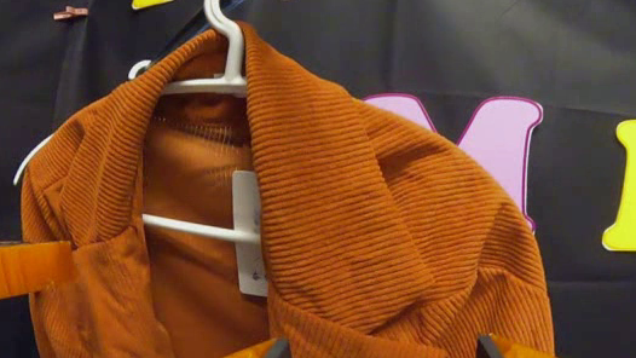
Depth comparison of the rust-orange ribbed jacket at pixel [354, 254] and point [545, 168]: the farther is point [545, 168].
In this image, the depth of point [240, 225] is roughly 9.1 inches.
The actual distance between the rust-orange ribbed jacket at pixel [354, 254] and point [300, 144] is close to 2.6 inches.
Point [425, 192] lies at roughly 7.6 inches from the camera.
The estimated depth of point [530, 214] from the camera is 23.6 inches.
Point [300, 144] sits 7.5 inches from the camera.
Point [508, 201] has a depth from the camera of 7.3 inches.
